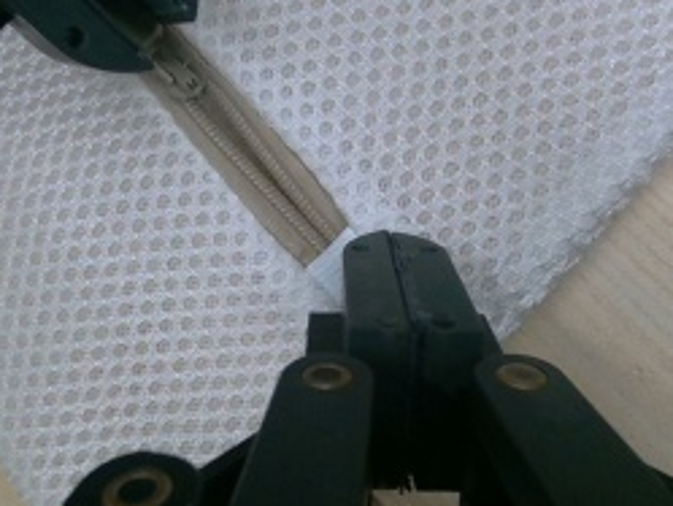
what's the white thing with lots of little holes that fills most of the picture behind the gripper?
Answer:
it's a piece of white mesh fabric, maybe a mesh bag.
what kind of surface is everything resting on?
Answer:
a light wooden surface
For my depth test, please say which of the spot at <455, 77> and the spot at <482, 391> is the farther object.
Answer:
The spot at <455, 77>
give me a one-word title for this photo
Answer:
unzipped
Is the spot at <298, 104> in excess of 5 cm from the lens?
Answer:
Yes
